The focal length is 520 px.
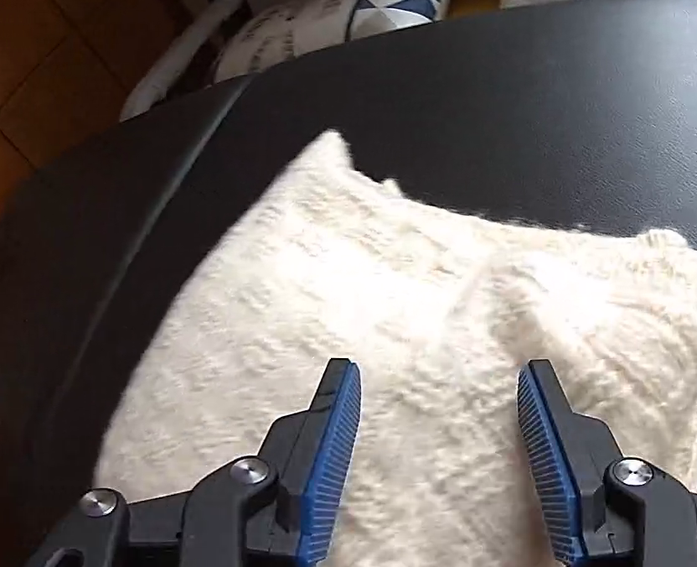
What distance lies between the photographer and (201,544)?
6.9cm

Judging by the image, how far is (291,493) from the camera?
8.2 centimetres

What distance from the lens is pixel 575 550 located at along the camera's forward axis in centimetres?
6.8

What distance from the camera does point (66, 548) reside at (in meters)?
0.067

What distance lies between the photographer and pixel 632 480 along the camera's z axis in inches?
2.88

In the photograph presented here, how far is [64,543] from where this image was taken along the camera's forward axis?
0.068 m

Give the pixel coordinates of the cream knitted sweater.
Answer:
(402, 345)

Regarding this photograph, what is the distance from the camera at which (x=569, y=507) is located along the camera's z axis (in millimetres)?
76
